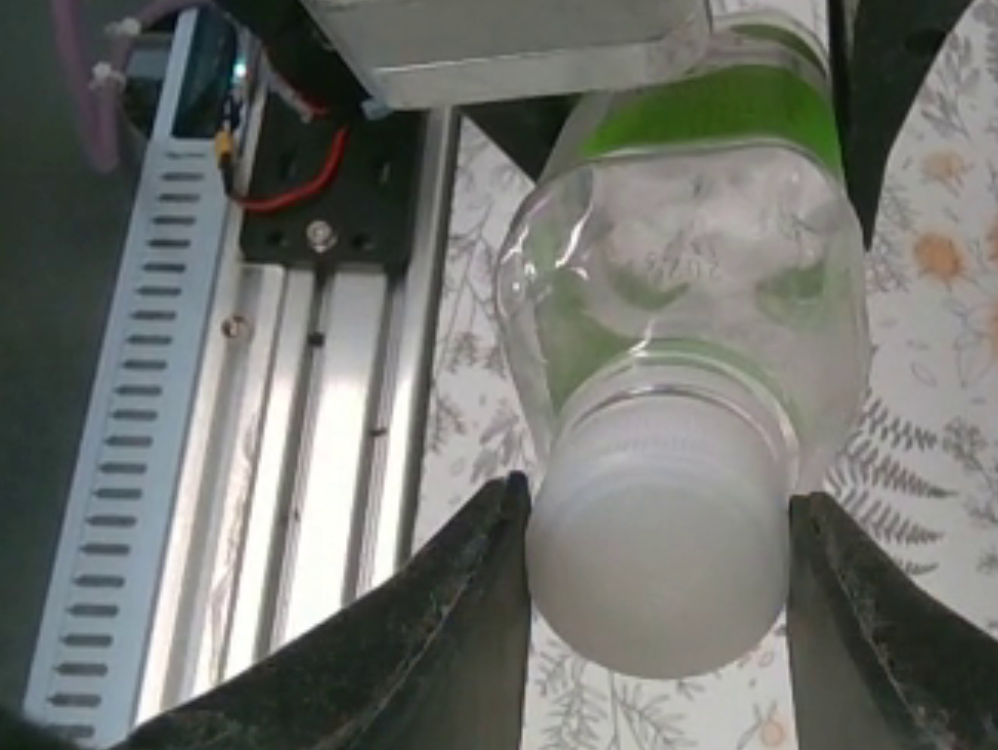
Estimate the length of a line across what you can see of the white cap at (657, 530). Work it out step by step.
Physical span ≈ 3.4 cm
Edges: (657, 394), (657, 677)
Span in the image = 677 - 394 = 283 px
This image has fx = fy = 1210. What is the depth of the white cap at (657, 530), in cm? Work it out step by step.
Distance = focal length × physical span / span in the image = 1210 × 3.4 / 283 = 14.5 cm
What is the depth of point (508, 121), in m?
0.232
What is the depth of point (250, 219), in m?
0.506
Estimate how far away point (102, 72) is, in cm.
52.8
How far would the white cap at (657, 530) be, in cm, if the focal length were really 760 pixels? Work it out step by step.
Distance = focal length × physical span / span in the image = 760 × 3.4 / 283 = 9.1 cm
